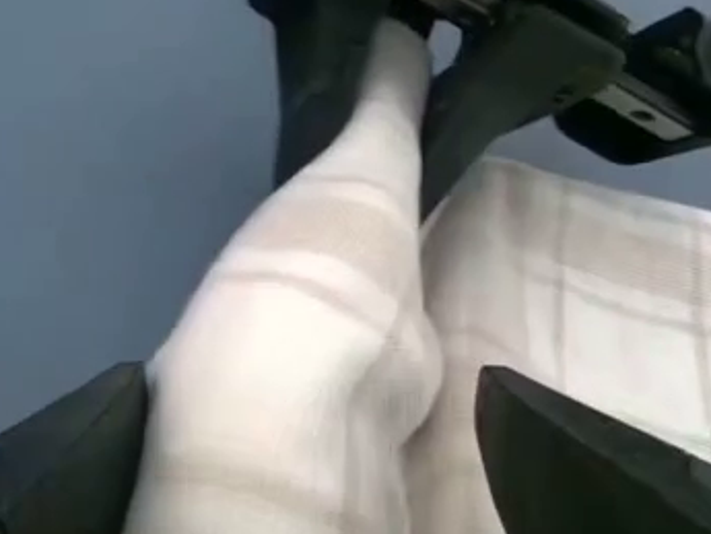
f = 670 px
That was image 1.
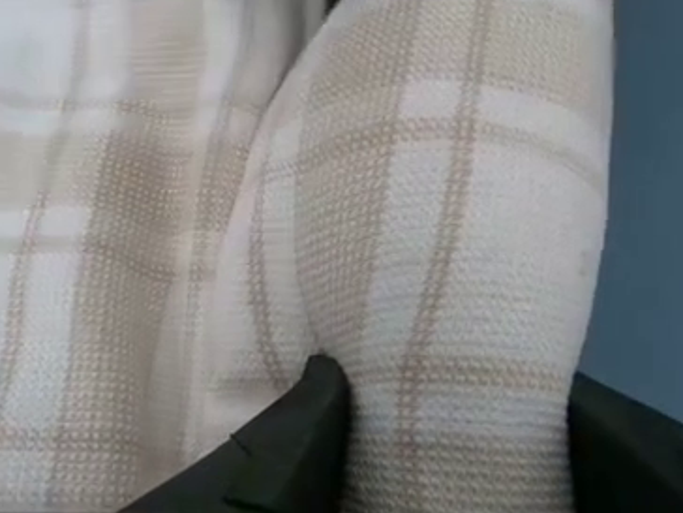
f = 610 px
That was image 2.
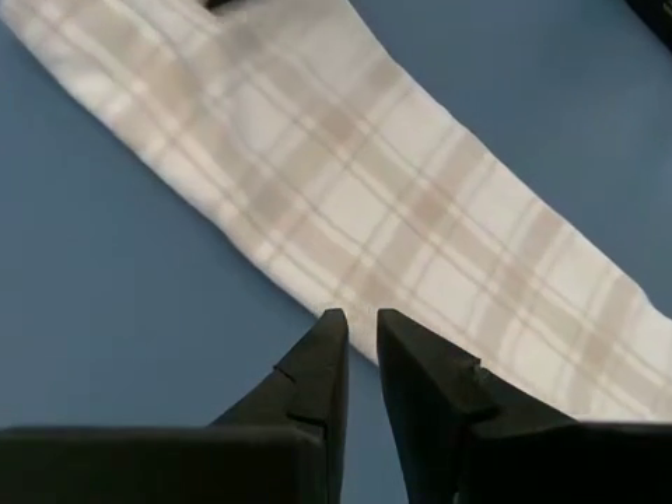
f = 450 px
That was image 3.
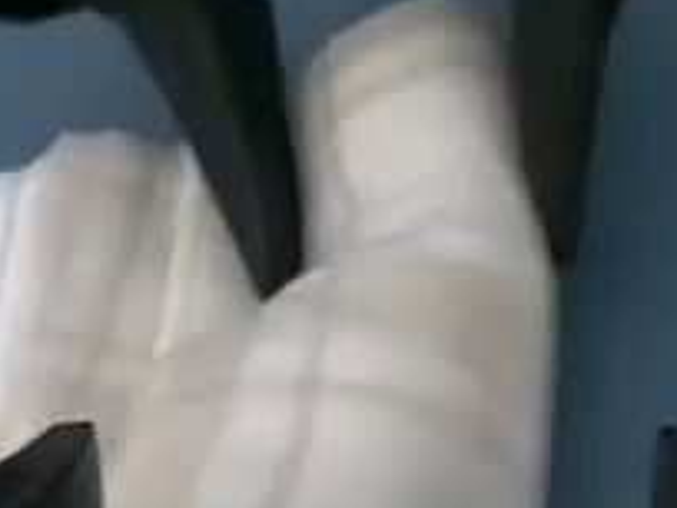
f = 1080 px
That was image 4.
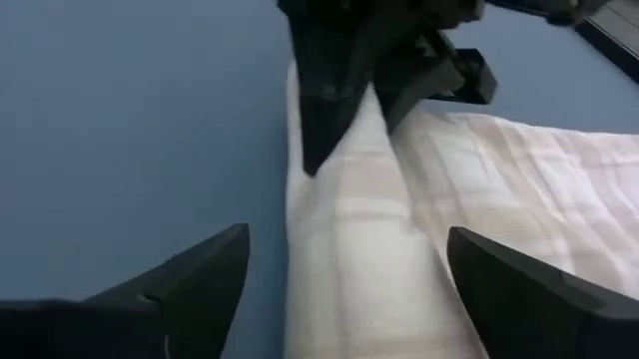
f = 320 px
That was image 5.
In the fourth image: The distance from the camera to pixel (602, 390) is 202 millimetres.
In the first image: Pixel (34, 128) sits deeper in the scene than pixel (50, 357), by 56 millimetres.
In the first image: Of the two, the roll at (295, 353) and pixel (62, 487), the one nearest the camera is pixel (62, 487).
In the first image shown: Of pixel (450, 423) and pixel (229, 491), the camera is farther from pixel (450, 423).
